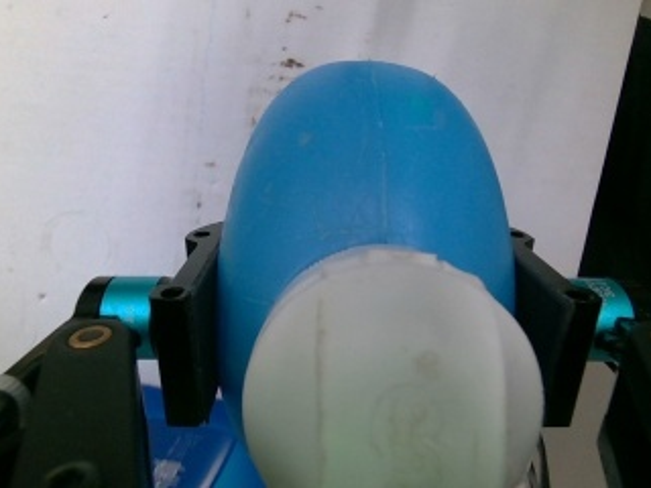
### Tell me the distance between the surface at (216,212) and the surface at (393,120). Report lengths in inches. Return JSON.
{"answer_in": 10.5}

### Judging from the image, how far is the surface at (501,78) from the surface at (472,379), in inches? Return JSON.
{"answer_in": 12.5}

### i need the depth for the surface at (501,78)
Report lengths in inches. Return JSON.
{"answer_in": 12.7}

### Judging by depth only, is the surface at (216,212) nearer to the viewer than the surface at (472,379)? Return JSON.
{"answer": false}

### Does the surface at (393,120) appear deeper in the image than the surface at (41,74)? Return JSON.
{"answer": false}

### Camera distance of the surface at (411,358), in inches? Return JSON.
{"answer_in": 2.3}

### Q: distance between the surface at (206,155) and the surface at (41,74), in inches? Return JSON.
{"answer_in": 5.4}

